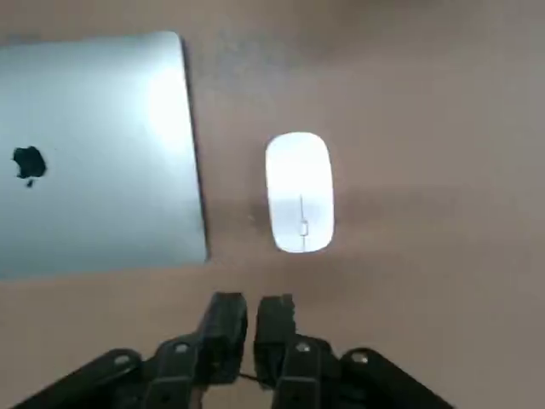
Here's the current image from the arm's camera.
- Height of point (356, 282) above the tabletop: 0.0 cm
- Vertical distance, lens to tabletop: 31.3 cm
